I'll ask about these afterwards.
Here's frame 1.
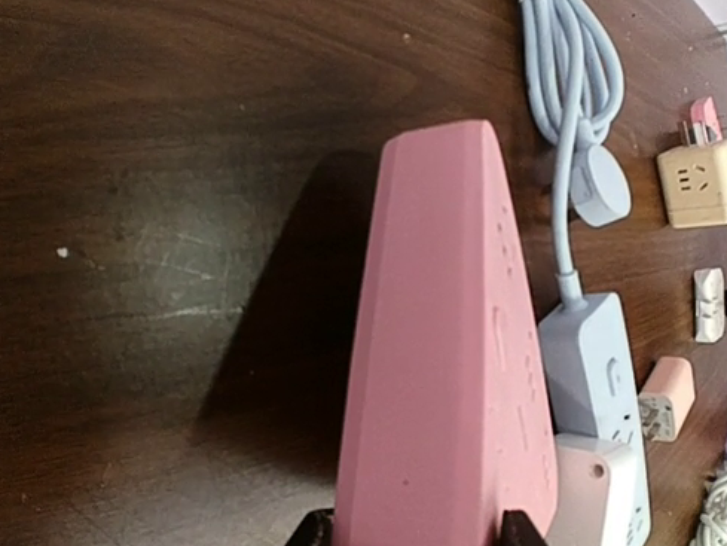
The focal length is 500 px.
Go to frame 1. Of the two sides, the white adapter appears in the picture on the right.
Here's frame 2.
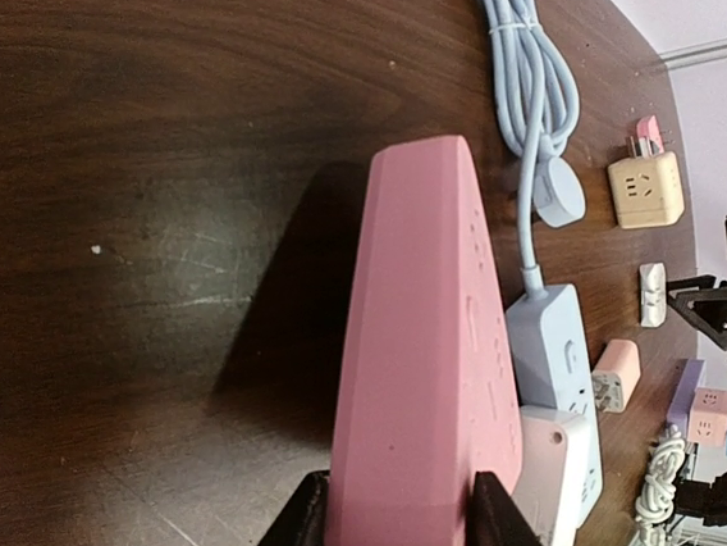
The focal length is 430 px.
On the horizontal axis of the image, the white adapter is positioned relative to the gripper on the right.
